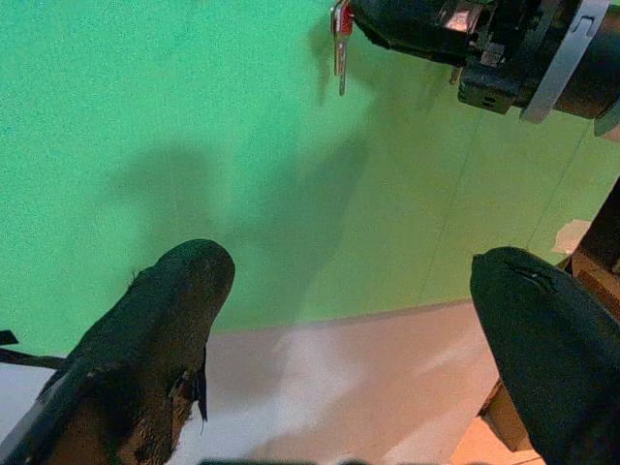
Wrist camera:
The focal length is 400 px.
Distance from camera to the point near 340,39: does it exceed 100 mm? Answer in JSON.
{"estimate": true}
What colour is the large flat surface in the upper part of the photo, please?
The large flat surface is green.
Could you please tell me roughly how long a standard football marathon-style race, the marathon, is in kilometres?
A marathon is about 42.2 kilometres long.
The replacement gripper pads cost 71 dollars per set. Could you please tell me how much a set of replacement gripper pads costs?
71 dollars
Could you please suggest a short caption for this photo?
Robot gripper above a work surface
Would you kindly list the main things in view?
There are two dark gripper fingers, a black mechanical arm or device, a small red and metallic part, and a flat surface with a pale area beside it.
